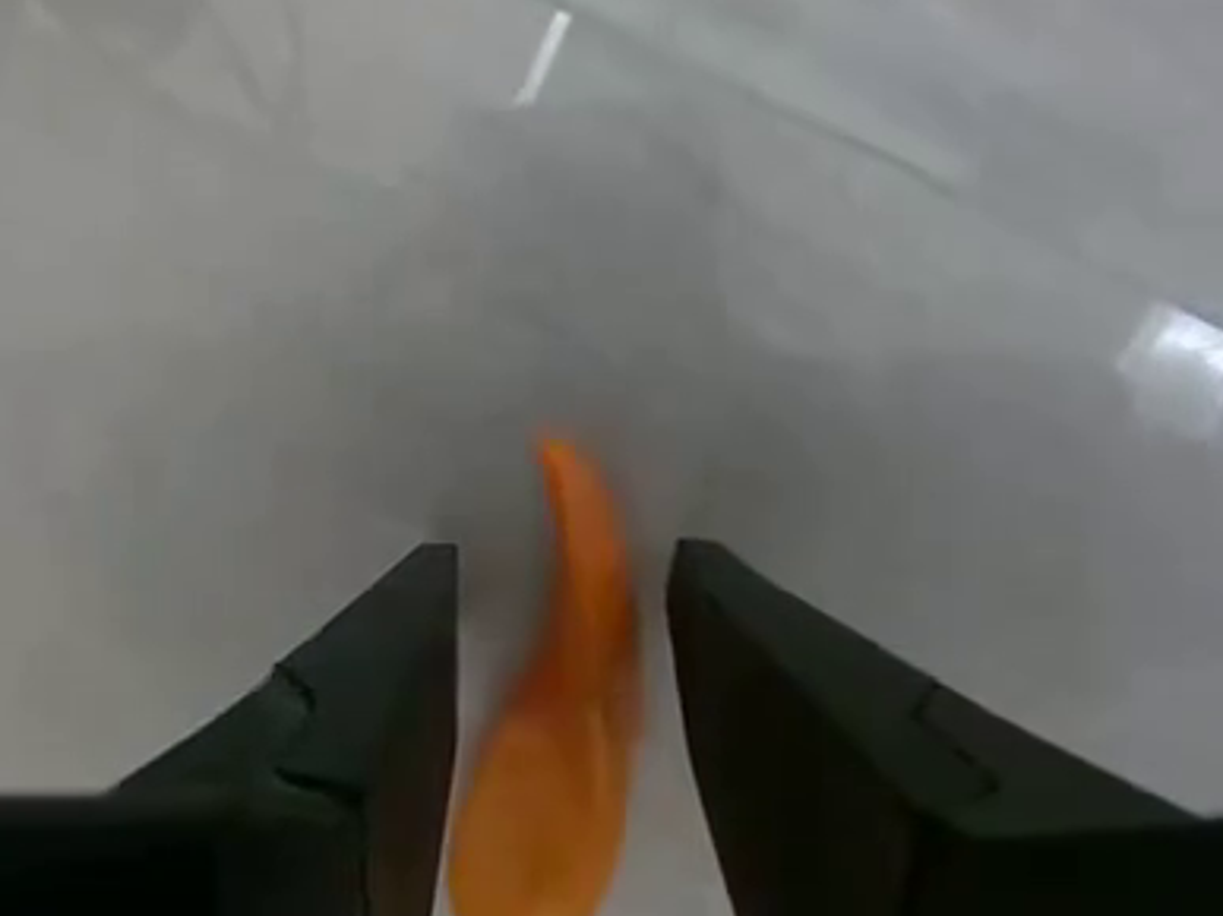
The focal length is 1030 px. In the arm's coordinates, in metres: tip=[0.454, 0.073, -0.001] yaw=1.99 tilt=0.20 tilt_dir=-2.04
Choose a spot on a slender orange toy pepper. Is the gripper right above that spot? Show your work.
Slender orange toy pepper: pixel (541, 825)
Spot straight below the gripper: (581, 582)
Error right in the picture ~ -0.004 m
Error up in the picture ~ -0.026 m
Picture right, in the arm's axes = (cos(yaw), sin(yaw)) = (cos(1.99), sin(1.99)) = (-0.407, 0.913)
Picture up, in the arm's axes = (-sin(yaw), cos(yaw)) = (-0.913, -0.407)
Move = error right * picture right + error up * picture up = -0.004 * (-0.407, 0.913) + (-0.026) * (-0.913, -0.407) = (0.025, 0.007) m
New position = tip + move = (0.454, 0.073) + (0.025, 0.007) = (0.479, 0.080) m
Distance to move = sqrt(0.025**2 + 0.007**2) = 0.026 m
Lined up (within 0.02 m)? 0.026 >= 0.02, so no
